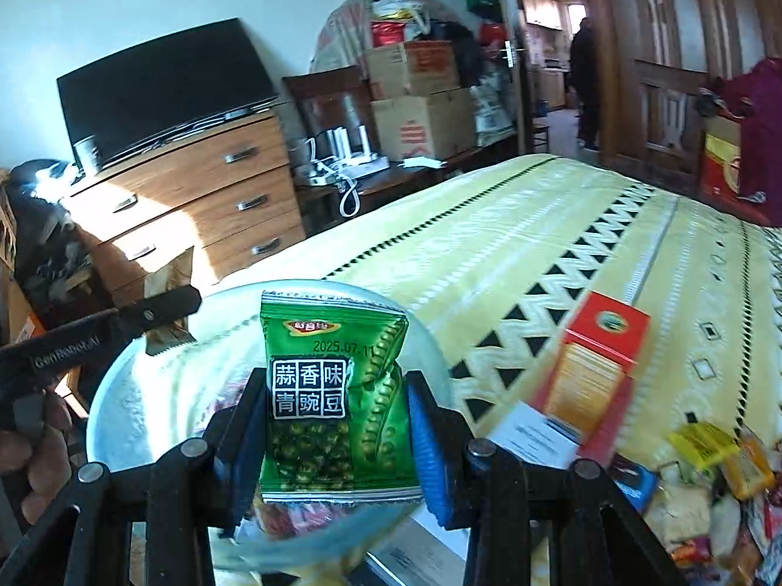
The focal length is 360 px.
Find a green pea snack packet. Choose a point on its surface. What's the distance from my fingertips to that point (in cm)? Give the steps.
Where the fingertips would meet: pixel (340, 388), depth ≈ 12.9 cm
Green pea snack packet: pixel (337, 420), depth ≈ 10.3 cm
Ahead = object depth − fingertip depth = 10.3 − 12.9 = -2.6 cm
Right of the fingertips ≈ -0.1 cm
Down from the fingertips ≈ 0.3 cm
Straight-line distance = √(ahead² + right² + down²) = √((-2.6)² + (-0.1)² + 0.3²) = 2.6 cm
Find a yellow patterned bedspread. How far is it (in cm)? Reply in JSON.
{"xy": [491, 255], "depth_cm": 63.9}
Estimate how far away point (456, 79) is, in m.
1.570
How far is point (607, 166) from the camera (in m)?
1.483
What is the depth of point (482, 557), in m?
0.045
